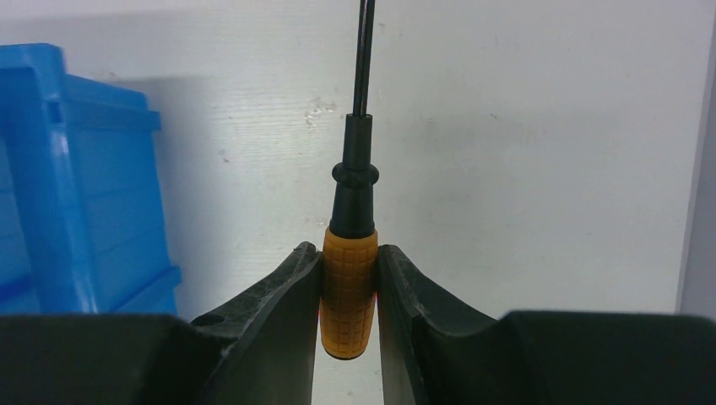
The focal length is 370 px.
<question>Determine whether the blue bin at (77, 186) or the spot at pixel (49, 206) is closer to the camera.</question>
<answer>The blue bin at (77, 186)</answer>
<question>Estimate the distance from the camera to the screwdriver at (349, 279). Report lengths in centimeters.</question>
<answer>13.0 cm</answer>
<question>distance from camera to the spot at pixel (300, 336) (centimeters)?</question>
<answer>9.4 cm</answer>
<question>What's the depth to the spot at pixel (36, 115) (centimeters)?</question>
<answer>30.2 cm</answer>
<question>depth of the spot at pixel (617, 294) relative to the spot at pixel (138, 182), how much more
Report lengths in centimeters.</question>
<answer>5.3 cm</answer>
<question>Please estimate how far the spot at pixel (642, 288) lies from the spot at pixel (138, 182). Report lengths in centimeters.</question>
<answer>45.3 cm</answer>
